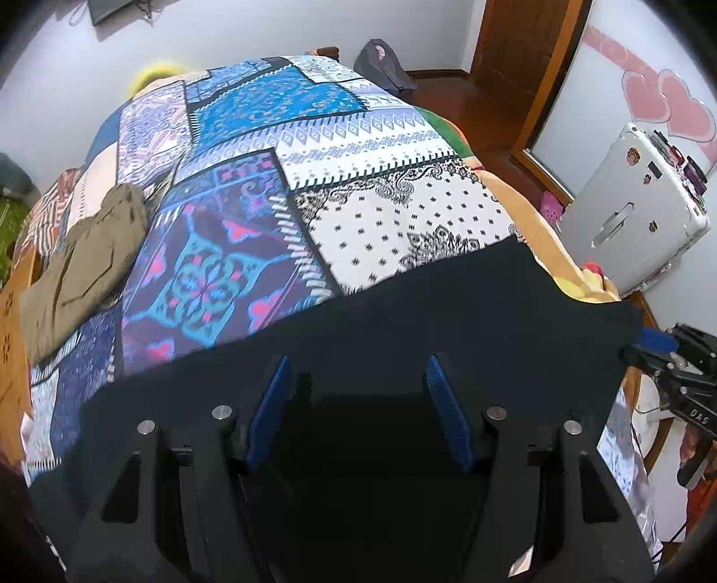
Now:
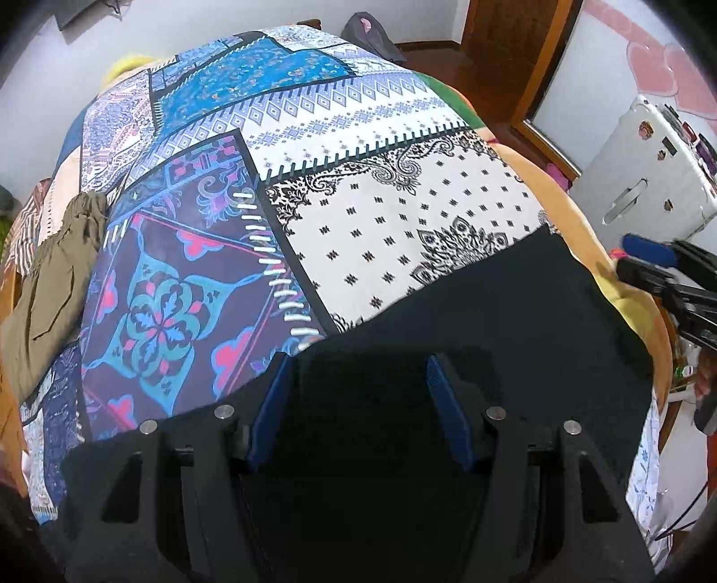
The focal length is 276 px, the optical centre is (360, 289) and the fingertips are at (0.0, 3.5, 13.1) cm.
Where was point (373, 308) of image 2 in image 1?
[370, 281]
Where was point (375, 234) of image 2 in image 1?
[375, 233]
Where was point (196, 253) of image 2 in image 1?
[238, 237]
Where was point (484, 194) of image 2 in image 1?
[463, 210]
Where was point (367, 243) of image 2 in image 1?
[368, 238]
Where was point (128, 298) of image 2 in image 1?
[176, 267]
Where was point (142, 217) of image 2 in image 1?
[193, 207]
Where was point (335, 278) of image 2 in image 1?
[344, 260]
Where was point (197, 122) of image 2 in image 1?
[239, 138]
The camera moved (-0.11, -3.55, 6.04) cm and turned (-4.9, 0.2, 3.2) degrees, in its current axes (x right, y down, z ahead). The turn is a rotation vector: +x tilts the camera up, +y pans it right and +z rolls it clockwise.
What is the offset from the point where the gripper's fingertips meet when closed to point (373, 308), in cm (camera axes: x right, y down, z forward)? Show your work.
Same point in image 1: (370, 281)
Lens distortion: small
With the camera's turn undone = (370, 281) rotated by (4.9, -0.2, -3.2) degrees = (368, 257)
Shift in y = 257 - 308 = -51 px
Pixels from centre = 257 - 289 = -32 px
Depth = (focal length * move down - pixels from centre * move ahead) / shift = (276 * (-3.55) - (-32) * 6.04) / (-51) = (-979.8 - (-193.28)) / (-51) = -786.52 / (-51) = 15.4 cm
Right of the camera = (x - centre x) * depth / focal length = (373 - 360) * 15.4 / 276 = 0.7 cm
Down from the camera = (y - centre y) * depth / focal length = (308 - 289) * 15.4 / 276 = 1.1 cm
From the fingertips = (right, down, depth) - fingertips = (0.7, 1.1, 15.4) - (0.0, 3.5, 13.1) = (0.7, -2.4, 2.3) cm
Between the fingers? no
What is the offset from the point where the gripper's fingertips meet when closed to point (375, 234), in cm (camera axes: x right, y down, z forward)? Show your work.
Same point in image 1: (375, 233)
Lens distortion: small
With the camera's turn undone = (375, 233) rotated by (4.9, -0.2, -3.2) degrees = (370, 207)
Shift in y = 207 - 234 = -27 px
Pixels from centre = 207 - 289 = -82 px
Depth = (focal length * move down - pixels from centre * move ahead) / shift = (276 * (-3.55) - (-82) * 6.04) / (-27) = (-979.8 - (-495.28)) / (-27) = -484.52 / (-27) = 17.9 cm
Right of the camera = (x - centre x) * depth / focal length = (375 - 360) * 17.9 / 276 = 1.0 cm
Down from the camera = (y - centre y) * depth / focal length = (234 - 289) * 17.9 / 276 = -3.6 cm
From the fingertips = (right, down, depth) - fingertips = (1.0, -3.6, 17.9) - (0.0, 3.5, 13.1) = (1.0, -7.1, 4.8) cm
Between the fingers? no
